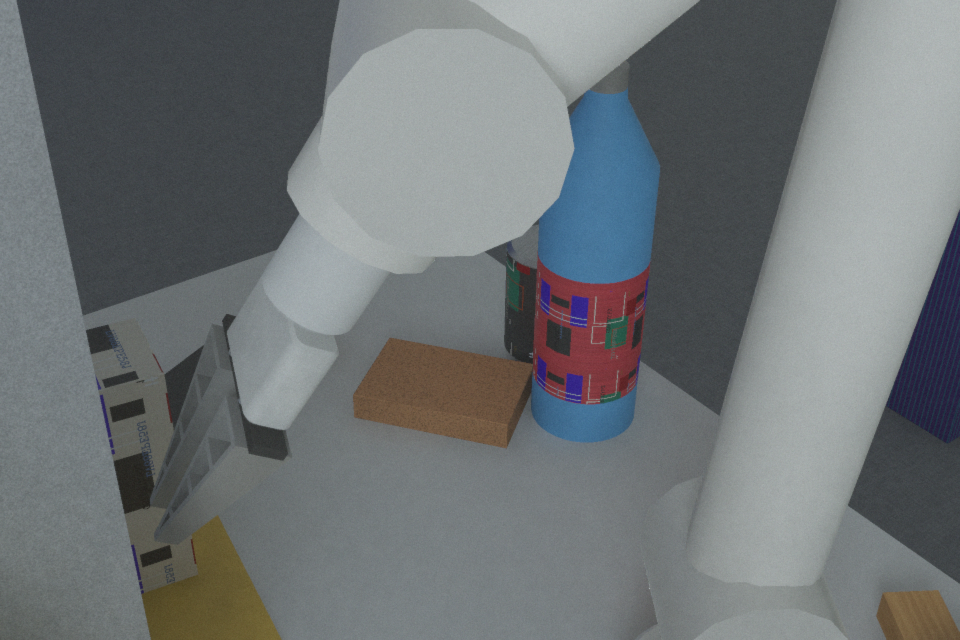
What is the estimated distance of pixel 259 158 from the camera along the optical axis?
10.403 ft

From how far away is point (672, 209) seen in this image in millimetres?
2968

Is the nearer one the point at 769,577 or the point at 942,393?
the point at 769,577

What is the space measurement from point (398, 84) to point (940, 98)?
0.22 m

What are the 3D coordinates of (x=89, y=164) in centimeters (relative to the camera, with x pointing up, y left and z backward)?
(40.3, 101.3, -313.2)

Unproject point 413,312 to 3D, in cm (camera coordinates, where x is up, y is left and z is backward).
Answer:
(0.7, 6.3, -114.9)

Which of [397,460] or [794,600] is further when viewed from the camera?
[397,460]

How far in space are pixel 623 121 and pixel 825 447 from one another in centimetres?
34.7

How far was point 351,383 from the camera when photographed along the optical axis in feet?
3.47

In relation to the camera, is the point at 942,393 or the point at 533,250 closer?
the point at 533,250

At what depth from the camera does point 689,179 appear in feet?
10.17

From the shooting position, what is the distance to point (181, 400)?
1.02 metres

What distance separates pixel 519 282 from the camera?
1.03 meters

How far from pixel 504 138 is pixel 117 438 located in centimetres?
41.4

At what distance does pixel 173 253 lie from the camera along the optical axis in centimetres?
277.0

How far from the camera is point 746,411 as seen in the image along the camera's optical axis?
60.0cm

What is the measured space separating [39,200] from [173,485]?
0.26 meters
